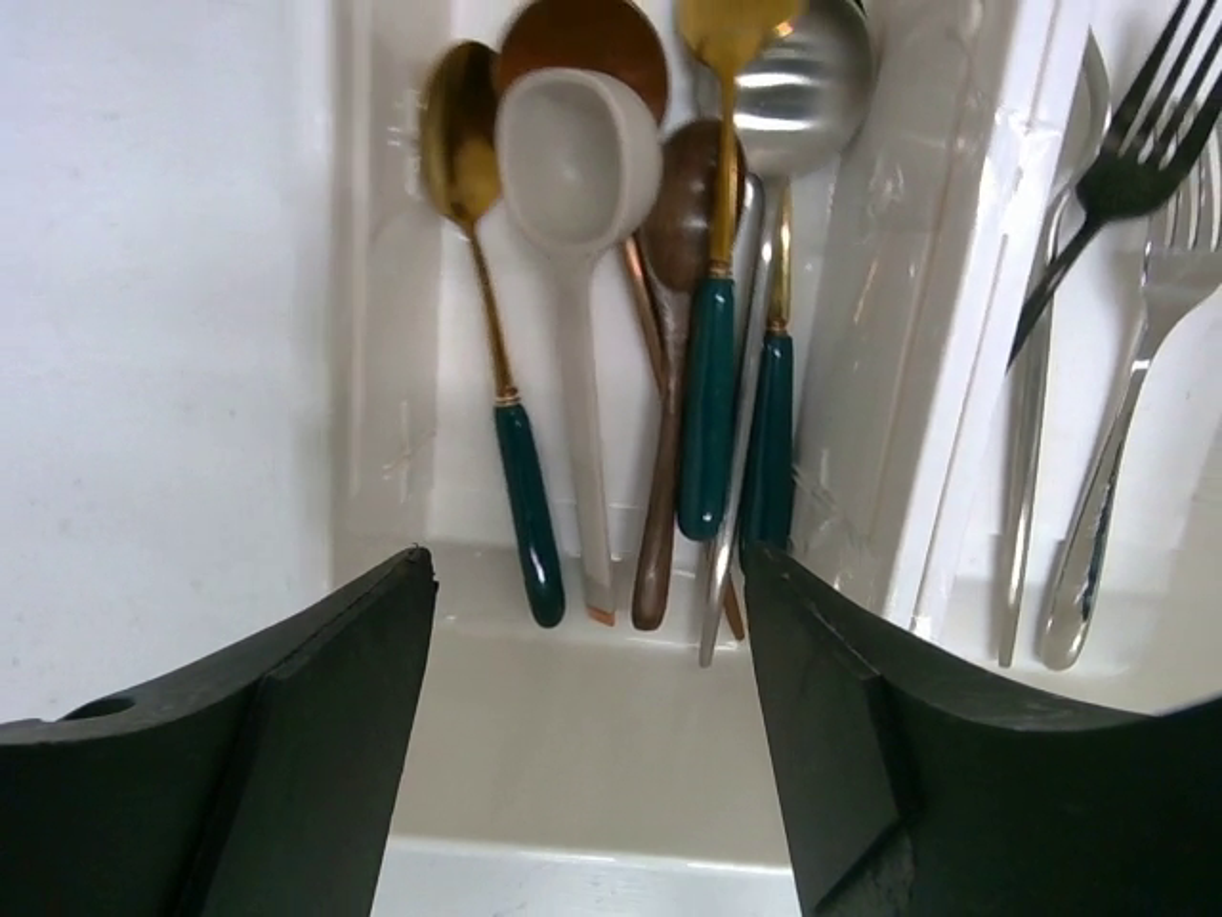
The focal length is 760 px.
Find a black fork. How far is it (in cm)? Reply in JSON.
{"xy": [1148, 153], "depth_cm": 21.5}
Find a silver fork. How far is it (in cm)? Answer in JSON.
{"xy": [1180, 268], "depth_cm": 23.5}
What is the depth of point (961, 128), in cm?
15.8
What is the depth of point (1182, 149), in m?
0.21
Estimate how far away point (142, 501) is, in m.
0.27
